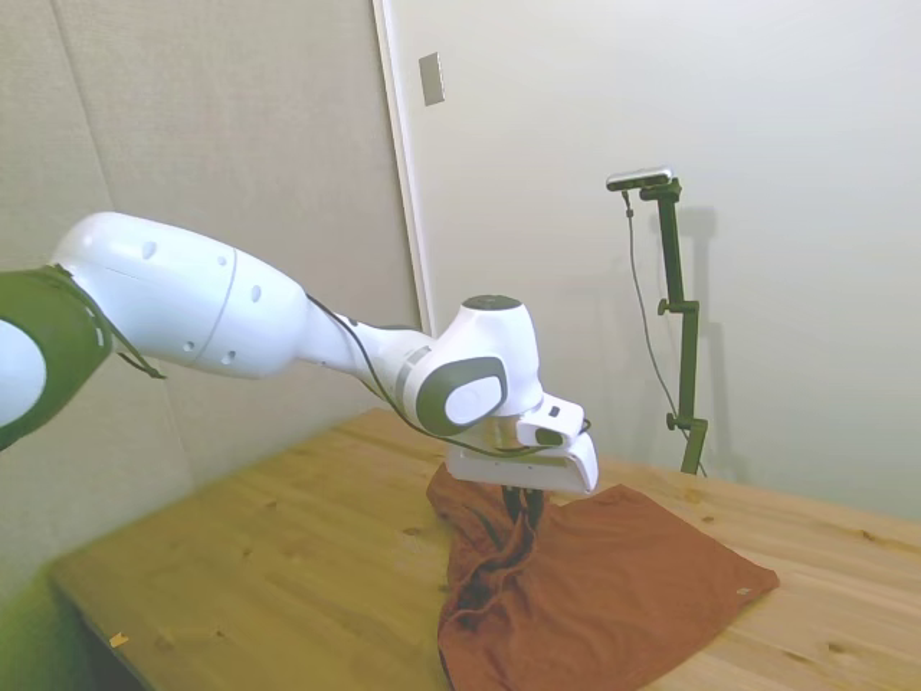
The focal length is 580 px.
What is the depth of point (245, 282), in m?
0.47
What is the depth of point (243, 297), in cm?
46.2
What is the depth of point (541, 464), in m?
0.71
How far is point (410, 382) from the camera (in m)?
0.62
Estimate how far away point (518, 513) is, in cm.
77.2
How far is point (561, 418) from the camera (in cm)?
68.5
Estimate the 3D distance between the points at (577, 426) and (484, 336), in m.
0.16
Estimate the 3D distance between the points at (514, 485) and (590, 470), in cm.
11.6
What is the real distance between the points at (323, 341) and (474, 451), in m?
0.25
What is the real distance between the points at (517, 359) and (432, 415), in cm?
11.8
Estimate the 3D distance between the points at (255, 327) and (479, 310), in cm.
25.2
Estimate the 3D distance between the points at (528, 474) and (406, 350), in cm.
22.6
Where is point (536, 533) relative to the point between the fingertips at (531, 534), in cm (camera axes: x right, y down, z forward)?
0.3, -0.8, -1.9
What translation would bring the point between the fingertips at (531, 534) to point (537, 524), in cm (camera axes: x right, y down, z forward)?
0.4, -2.2, -2.7
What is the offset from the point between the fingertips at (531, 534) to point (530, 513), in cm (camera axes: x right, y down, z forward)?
-0.6, -3.9, -3.0
